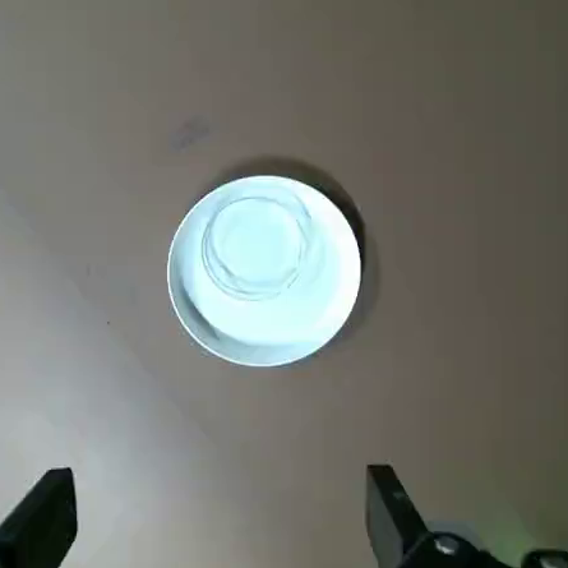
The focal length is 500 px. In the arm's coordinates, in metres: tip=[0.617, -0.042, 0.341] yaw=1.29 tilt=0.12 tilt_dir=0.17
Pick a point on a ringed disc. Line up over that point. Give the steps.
Ringed disc: at (263, 272)
Spot straight below the gripper: (226, 278)
Offset right in the image ≈ 0.036 m
Offset up in the image ≈ 0.005 m
Image right, in the arm's axes = (cos(yaw), sin(yaw)) = (cos(1.29), sin(1.29)) = (0.277, 0.961)
Image up, in the arm's axes = (-sin(yaw), cos(yaw)) = (-0.961, 0.277)
Move = offset right × image right + offset up × image up = 0.036 × (0.277, 0.961) + 0.005 × (-0.961, 0.277) = (0.005, 0.036) m
New position = tip + move = (0.617, -0.042) + (0.005, 0.036) = (0.622, -0.006) m
Distance to move = √(0.005² + 0.036²) = 0.036 m
Lined up already (within 0.02 m)? 0.036 ≥ 0.02, so no
